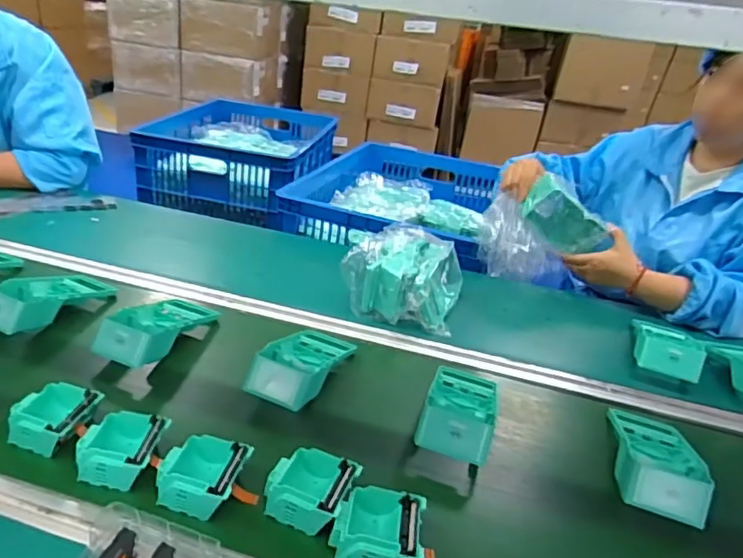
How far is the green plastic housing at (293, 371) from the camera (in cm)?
74.9
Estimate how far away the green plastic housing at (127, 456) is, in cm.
58.0
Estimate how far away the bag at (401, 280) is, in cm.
96.8
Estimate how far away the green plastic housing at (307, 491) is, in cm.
56.2
